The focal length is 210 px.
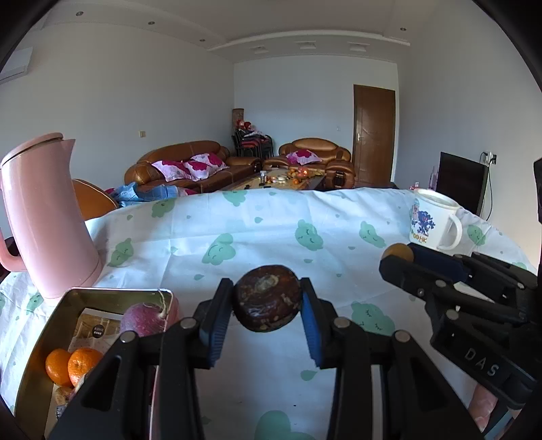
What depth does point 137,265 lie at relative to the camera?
26.8 centimetres

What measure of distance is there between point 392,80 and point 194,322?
15.809ft

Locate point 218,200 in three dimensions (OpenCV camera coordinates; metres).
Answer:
(-0.081, -0.055, 0.354)

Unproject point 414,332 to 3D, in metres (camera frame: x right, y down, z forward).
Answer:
(0.158, 0.107, 0.157)

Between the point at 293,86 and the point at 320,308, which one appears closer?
the point at 320,308

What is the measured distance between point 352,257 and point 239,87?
4910 millimetres

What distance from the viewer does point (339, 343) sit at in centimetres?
6.9

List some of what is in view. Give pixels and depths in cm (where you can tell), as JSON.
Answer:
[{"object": "dark fruit", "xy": [267, 297], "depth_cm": 9.8}, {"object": "tin", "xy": [44, 341]}]

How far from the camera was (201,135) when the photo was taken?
3.340 m

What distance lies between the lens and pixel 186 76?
2.589 metres

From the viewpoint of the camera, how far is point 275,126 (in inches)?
157.49

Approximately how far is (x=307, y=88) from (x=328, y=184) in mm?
2231

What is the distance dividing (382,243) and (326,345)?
1.037ft

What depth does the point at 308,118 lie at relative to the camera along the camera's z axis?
370.9cm

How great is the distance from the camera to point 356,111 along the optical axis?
334.1 centimetres

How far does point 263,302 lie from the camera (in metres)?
0.096

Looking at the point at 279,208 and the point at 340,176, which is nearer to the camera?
the point at 279,208

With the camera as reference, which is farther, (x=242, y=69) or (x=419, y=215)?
(x=242, y=69)
